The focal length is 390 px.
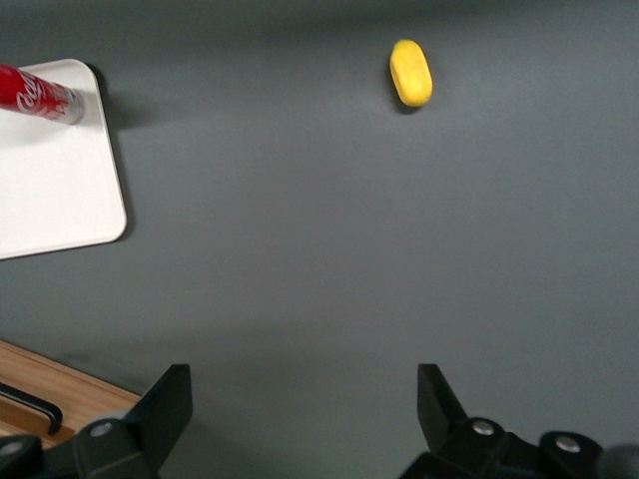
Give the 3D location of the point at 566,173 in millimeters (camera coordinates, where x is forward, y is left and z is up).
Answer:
(558, -355, 98)

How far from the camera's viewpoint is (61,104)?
20.34 inches

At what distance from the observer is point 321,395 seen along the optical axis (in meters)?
0.608

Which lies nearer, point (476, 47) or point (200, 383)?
point (476, 47)

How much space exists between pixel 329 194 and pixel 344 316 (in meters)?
0.189

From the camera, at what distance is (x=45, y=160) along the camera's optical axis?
1.879ft

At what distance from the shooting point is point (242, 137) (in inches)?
22.18

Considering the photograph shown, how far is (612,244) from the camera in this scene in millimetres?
570

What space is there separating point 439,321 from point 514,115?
12.71 inches

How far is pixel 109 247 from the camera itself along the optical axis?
58.8cm

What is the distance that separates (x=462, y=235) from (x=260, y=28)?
42.0cm

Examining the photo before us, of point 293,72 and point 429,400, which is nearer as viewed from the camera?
point 429,400

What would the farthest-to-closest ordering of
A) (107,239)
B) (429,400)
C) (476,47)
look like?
(107,239), (476,47), (429,400)

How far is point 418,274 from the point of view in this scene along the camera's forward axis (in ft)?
1.907

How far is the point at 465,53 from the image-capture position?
0.541 metres

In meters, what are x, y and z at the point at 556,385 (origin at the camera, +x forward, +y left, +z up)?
(0.597, -0.364, -0.228)

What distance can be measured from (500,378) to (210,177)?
0.543 metres
